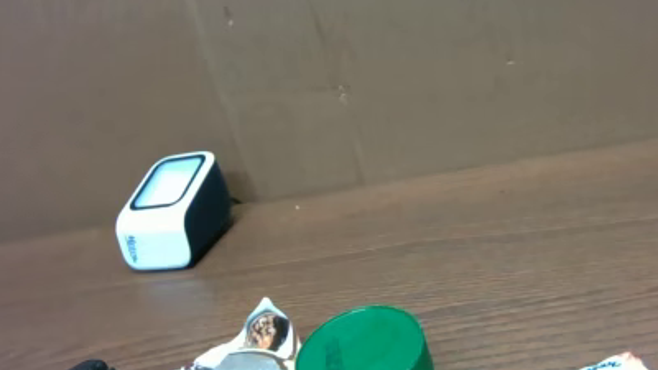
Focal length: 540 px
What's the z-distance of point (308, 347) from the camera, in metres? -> I'd say 0.276 metres.
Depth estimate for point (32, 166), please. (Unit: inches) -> 31.6 inches, roughly.
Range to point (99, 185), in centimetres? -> Looks like 78.3 centimetres.
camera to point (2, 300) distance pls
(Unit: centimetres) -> Roughly 65.9 centimetres from the viewpoint.
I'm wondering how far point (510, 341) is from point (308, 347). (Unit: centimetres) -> approx 15.2 centimetres
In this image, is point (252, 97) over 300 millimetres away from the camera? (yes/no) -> yes
